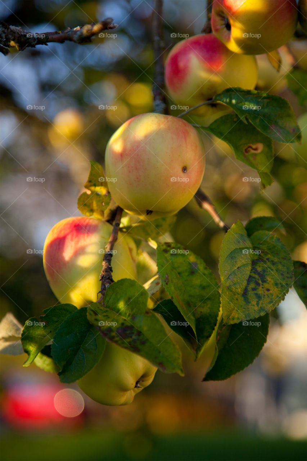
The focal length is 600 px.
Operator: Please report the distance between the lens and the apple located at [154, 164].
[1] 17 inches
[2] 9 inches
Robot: 1
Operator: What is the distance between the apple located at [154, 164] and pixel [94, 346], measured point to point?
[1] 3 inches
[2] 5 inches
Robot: 2
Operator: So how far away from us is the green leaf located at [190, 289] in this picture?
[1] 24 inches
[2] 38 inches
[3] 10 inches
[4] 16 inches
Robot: 4
